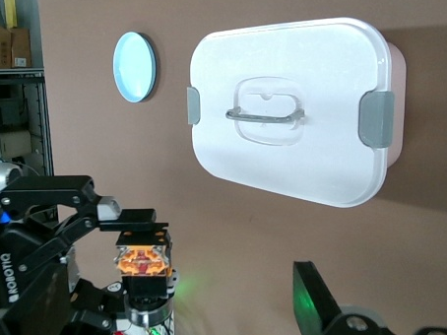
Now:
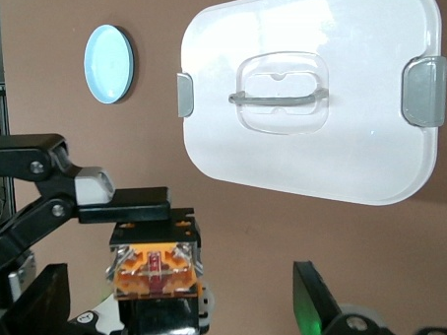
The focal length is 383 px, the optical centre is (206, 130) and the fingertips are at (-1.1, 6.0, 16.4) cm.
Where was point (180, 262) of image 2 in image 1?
[156, 256]
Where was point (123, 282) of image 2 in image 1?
[124, 266]
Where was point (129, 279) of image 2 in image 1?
[127, 264]
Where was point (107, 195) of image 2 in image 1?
[116, 215]
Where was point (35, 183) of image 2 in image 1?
[74, 206]
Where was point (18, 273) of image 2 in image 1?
[65, 257]
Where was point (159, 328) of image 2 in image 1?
[144, 293]
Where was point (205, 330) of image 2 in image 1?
[172, 295]
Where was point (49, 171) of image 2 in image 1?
[83, 202]
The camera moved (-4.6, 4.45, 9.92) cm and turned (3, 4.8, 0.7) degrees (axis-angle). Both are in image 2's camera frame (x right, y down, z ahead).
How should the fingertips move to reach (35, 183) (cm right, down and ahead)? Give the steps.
In image 1: (74, 206)
Lens distortion: small
Corrected for the turn = (74, 206) rotated by (-3, -4.8, -0.7) degrees = (36, 232)
Disparity in y = 232 - 183 = 49 px
Pixels from centre = 232 - 130 = 102 px
Depth = (focal length * move down - pixels from centre * move ahead) / disparity = (383 * 4.45 - 102 * 9.92) / 49 = (1704.35 - 1011.84) / 49 = 692.51 / 49 = 14.1 cm
Right of the camera = (x - centre x) * depth / focal length = (35 - 206) * 14.1 / 383 = -6.3 cm
Down from the camera = (y - centre y) * depth / focal length = (183 - 130) * 14.1 / 383 = 2.0 cm
From the fingertips = (right, down, depth) - fingertips = (-6.3, 2.0, 14.1) - (-1.1, 6.0, 16.4) = (-5.2, -4.0, -2.3) cm
Would closing now pinch that exact spot? no
